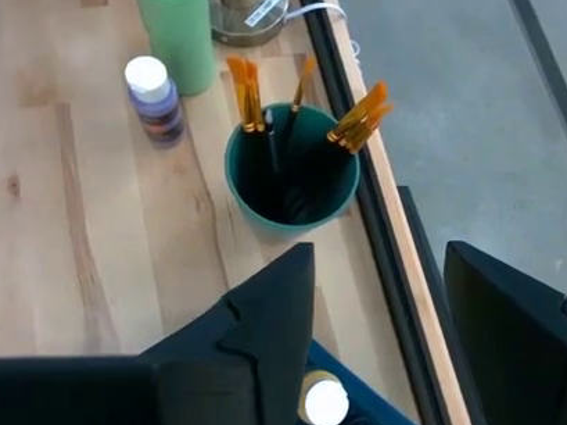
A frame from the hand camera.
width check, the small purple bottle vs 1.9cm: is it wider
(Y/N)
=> Y.
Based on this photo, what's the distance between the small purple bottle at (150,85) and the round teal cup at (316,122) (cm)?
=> 11.7cm.
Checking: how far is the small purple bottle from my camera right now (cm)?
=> 31.0cm.
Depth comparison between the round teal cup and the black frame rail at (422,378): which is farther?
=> The black frame rail.
